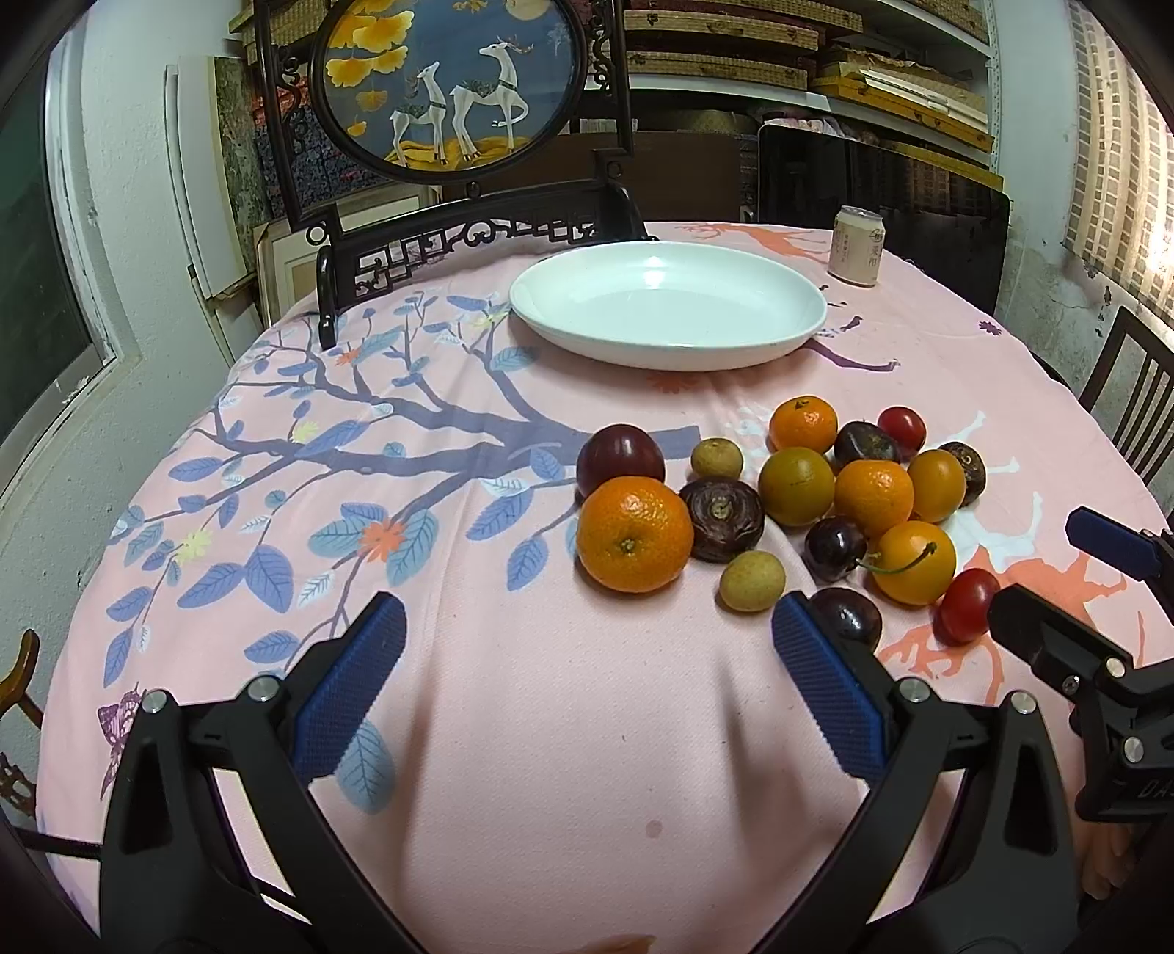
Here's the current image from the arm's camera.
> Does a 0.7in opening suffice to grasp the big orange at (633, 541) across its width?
No.
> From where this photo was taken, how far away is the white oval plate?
14.5in.
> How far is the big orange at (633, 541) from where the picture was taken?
6.4in.
